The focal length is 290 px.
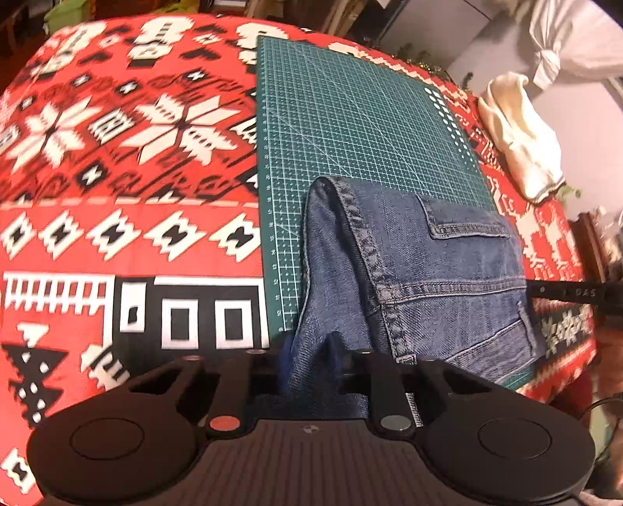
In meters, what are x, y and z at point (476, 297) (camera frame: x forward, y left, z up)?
(0.214, -0.137, -0.021)

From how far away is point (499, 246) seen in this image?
24.5 cm

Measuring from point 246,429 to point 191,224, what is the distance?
15.7 centimetres

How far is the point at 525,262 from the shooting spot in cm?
31.8

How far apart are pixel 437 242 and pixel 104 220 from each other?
0.25 m

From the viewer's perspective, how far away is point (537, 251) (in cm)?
34.3

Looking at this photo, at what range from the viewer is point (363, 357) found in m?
0.10

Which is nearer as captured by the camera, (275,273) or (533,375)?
(275,273)

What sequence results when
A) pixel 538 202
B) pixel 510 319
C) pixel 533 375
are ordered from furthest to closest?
1. pixel 538 202
2. pixel 533 375
3. pixel 510 319

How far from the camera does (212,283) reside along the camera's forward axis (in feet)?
0.58

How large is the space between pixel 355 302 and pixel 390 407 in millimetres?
121

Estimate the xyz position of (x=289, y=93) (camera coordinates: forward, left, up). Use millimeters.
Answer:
(254, 23, 182)

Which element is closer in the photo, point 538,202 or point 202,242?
point 202,242

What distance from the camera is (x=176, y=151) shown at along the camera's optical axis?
0.639 feet

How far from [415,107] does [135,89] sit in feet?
1.12

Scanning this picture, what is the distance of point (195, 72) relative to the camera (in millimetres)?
226

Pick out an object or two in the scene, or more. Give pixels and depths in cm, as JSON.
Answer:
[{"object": "garment", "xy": [518, 132], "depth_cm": 36.3}, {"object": "green cutting mat", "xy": [351, 125], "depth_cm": 26.9}]

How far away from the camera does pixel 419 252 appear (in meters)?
0.20
